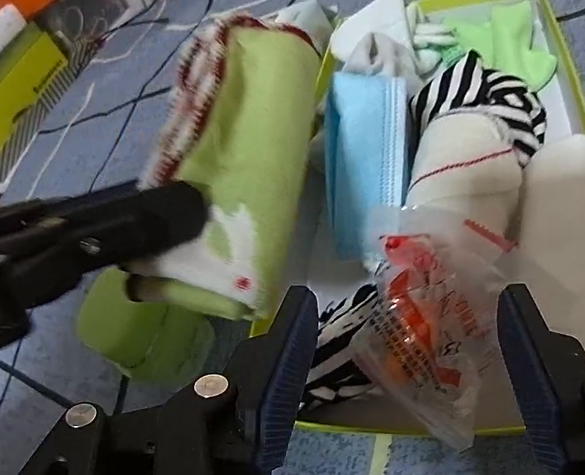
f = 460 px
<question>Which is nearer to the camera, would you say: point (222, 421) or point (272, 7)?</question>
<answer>point (222, 421)</answer>
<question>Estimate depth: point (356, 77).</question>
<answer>18.4 cm</answer>
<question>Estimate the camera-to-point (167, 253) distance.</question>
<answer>14.2 cm</answer>
